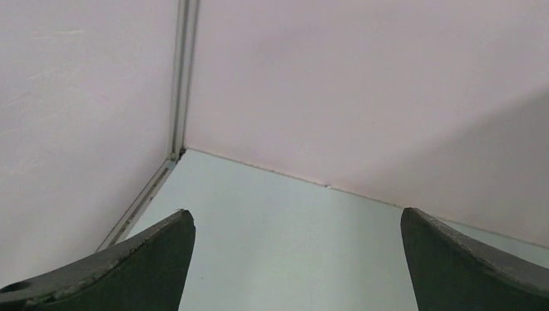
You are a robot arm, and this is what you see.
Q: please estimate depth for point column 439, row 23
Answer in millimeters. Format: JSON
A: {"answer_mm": 662}
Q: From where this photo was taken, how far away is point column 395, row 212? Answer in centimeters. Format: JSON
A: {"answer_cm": 83.9}
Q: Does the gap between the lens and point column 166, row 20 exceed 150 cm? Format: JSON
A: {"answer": false}
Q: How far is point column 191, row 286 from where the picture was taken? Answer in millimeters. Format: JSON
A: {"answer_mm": 553}
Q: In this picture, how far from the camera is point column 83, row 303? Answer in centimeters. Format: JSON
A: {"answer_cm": 7.7}
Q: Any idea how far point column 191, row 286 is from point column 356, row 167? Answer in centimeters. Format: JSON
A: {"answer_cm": 46.8}
